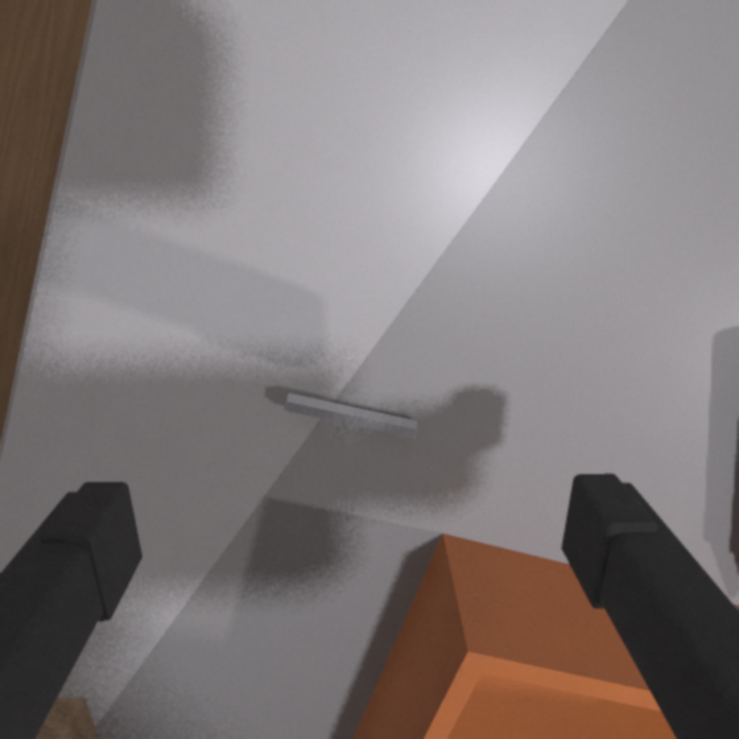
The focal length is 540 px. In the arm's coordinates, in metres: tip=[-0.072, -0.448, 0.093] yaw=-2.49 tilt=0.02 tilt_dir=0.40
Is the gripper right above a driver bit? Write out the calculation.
Driver bit: pixel (351, 416)
Spot straight below the gripper: (356, 409)
Gap right in the picture: about -0.002 m
Gap up in the picture: about -0.001 m
Picture right, in the arm's axes = (cos(yaw), sin(yaw)) = (cos(-2.49), sin(-2.49)) = (-0.795, -0.606)
Picture up, in the arm's axes = (-sin(yaw), cos(yaw)) = (0.606, -0.795)
Move = gap right * picture right + gap up * picture up = -0.002 * (-0.795, -0.606) + (-0.001) * (0.606, -0.795) = (0.001, 0.002) m
New position = tip + move = (-0.072, -0.448) + (0.001, 0.002) = (-0.071, -0.446) m
Length of the move = sqrt(0.001^2 + 0.002^2) = 0.002 m
Lined up (within 0.02 m)? 0.002 < 0.02, so yes
